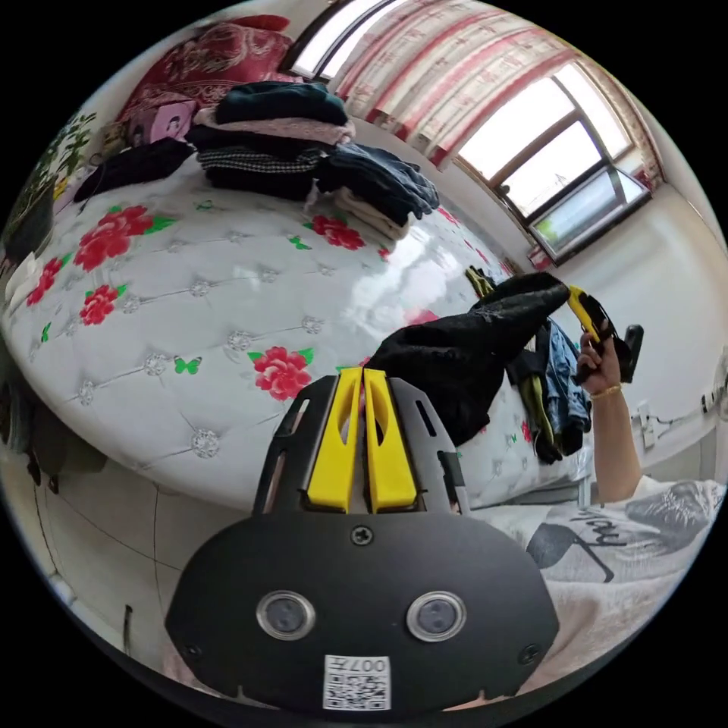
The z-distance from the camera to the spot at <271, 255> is 349 mm.
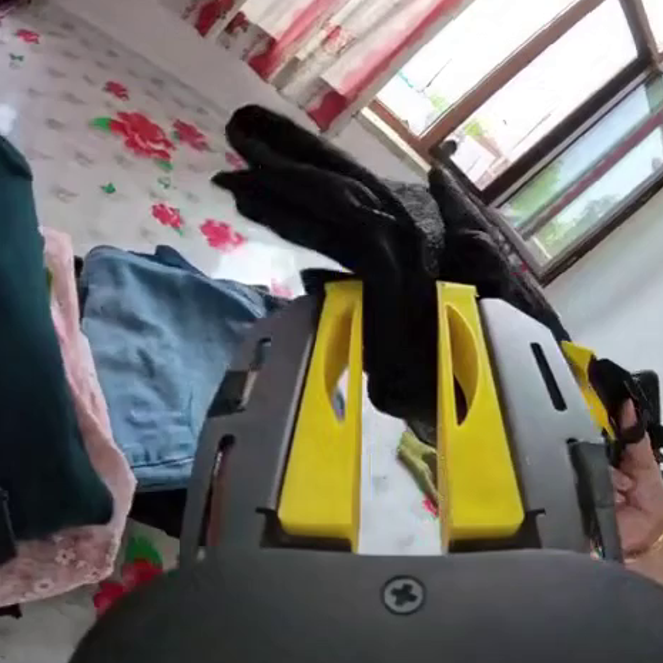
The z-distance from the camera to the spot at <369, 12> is 1075 mm.
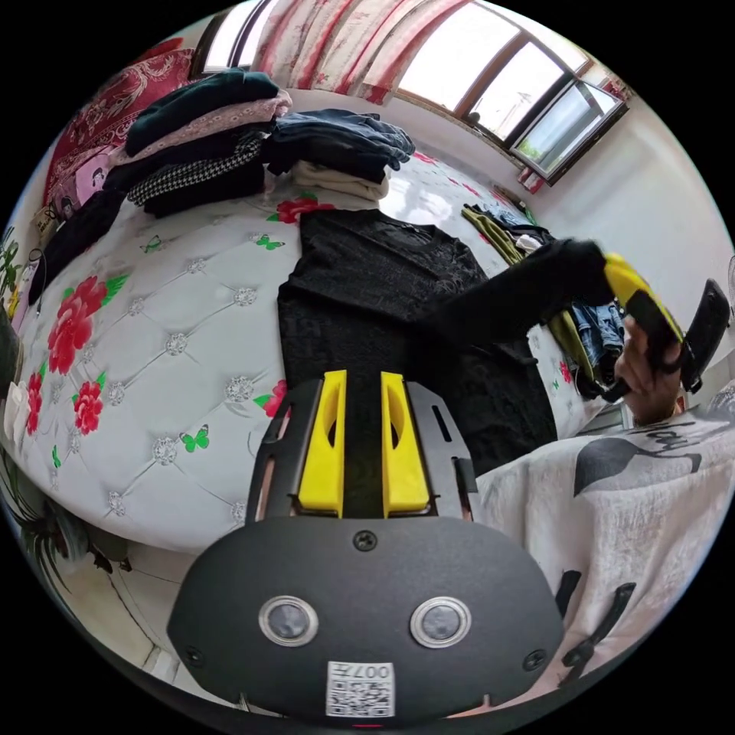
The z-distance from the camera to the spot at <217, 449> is 194 mm.
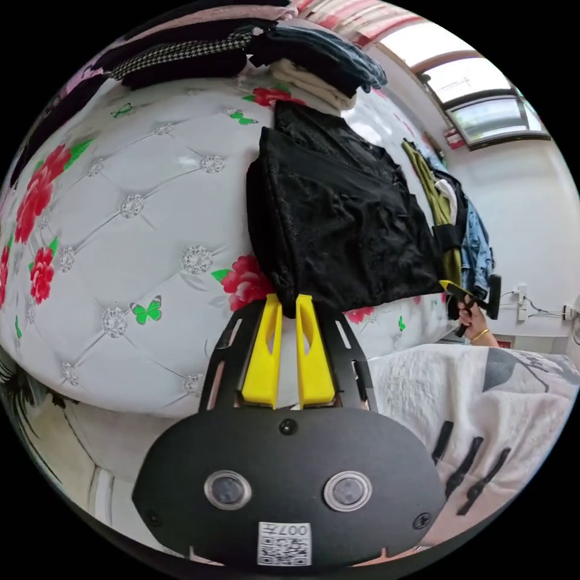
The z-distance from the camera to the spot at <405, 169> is 452 mm.
